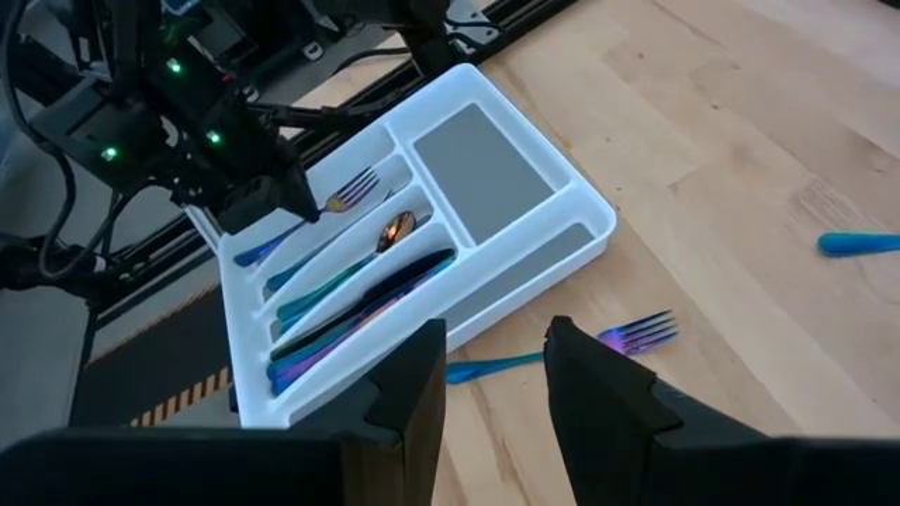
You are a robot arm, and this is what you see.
[INFO] side shift to align with the slim teal fork at (359, 184) (centimeters): left: 11.8
[INFO] the slim teal fork at (359, 184) along-axis offset from the jaw tips (centimeters): 42.9
